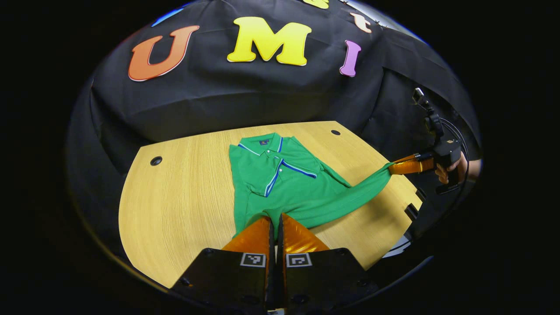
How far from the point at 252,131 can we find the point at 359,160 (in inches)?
18.32

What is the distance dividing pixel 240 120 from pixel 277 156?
0.980 feet

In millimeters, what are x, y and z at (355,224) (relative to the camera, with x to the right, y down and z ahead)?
(183, 175, 269)

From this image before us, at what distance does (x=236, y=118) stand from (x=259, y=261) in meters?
0.612

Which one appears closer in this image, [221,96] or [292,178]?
[292,178]

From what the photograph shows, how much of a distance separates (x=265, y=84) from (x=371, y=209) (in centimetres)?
63.5

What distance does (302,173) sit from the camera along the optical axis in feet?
1.284

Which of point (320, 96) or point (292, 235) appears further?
point (320, 96)

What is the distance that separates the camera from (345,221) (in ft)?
0.910

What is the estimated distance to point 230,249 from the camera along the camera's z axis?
0.254 feet

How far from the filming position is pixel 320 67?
0.509m

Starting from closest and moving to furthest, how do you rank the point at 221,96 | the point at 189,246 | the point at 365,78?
the point at 189,246
the point at 221,96
the point at 365,78

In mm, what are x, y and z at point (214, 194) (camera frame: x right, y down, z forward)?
(-155, 92, 303)

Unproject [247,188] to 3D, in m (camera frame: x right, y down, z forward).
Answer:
(-0.076, 0.075, 0.324)

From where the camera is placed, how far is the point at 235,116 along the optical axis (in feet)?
1.861

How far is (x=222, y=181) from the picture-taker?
0.337 meters

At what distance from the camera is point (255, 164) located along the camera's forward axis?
1.305ft

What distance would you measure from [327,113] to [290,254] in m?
0.825

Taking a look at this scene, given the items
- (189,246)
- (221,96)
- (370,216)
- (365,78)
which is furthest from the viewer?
(365,78)

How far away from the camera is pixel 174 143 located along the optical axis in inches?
18.64

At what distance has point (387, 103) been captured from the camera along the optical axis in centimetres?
70.0

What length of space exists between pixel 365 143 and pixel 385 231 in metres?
0.510

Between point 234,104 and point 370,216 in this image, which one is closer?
point 370,216
